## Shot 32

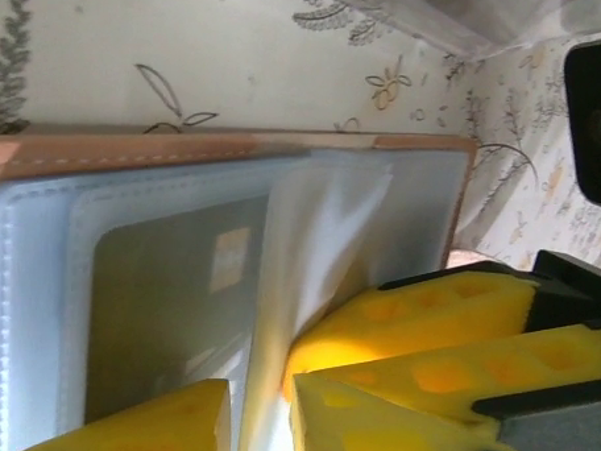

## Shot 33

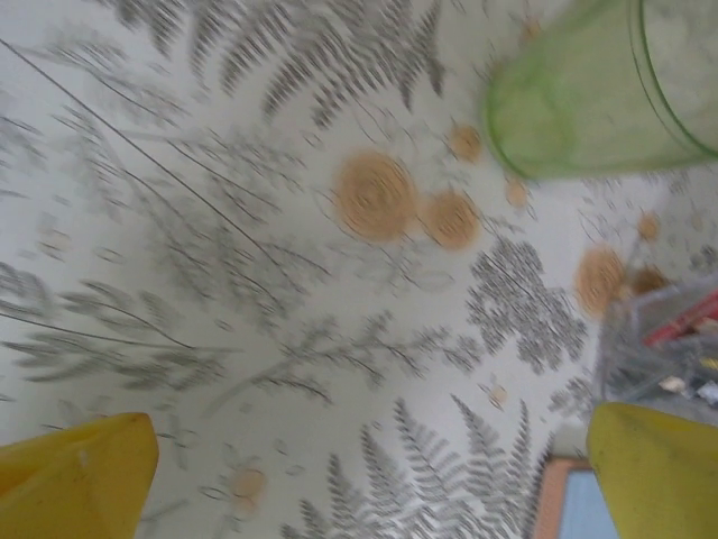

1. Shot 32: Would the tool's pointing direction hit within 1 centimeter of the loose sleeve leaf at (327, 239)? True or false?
False
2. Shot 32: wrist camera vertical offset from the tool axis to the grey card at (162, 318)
A correction of 1.7 centimeters up.
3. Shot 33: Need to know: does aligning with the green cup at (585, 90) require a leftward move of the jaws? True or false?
False
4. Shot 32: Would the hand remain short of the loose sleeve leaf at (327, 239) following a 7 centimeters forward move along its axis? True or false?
False
